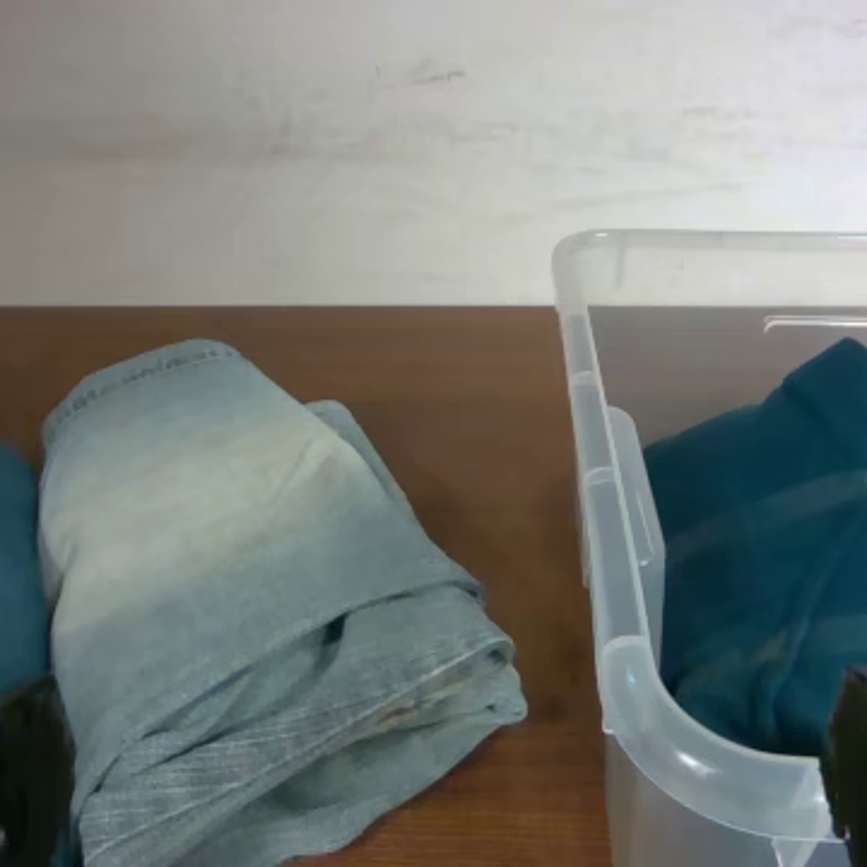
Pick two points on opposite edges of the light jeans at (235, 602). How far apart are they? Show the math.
Actual span ≈ 14.9 cm
Edge pixels: (54, 628), (461, 570)
Apparent span = √((461 - 54)² + (628 - 570)²) = 411 px
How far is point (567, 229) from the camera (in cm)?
59.1
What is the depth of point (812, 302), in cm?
35.3
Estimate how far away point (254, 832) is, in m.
0.239
